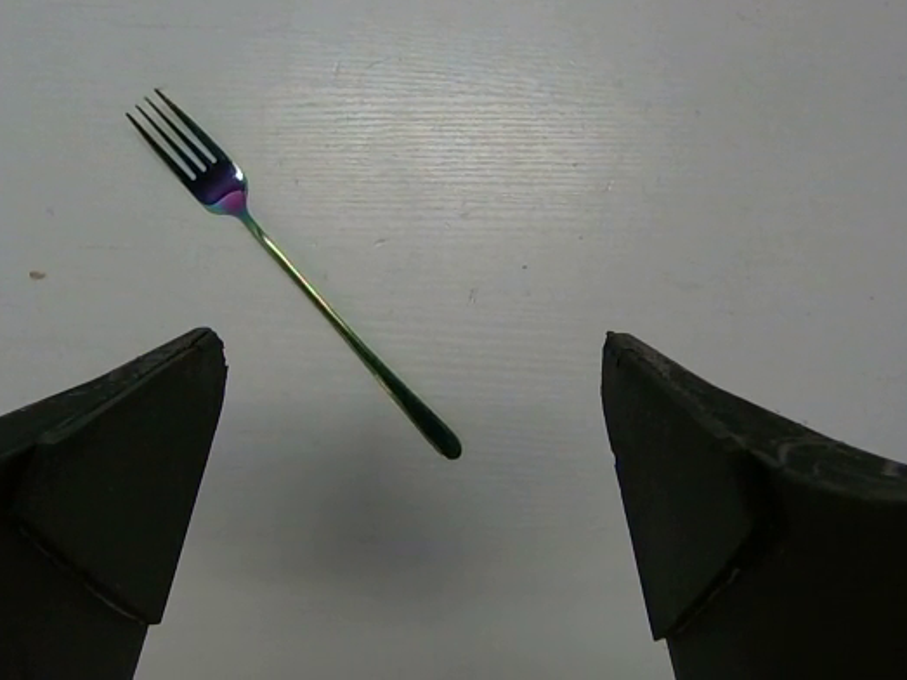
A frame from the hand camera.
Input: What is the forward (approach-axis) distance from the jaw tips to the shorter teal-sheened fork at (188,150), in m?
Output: 0.156 m ahead.
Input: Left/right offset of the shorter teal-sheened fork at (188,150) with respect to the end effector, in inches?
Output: Best guess: 4.3 in to the left.
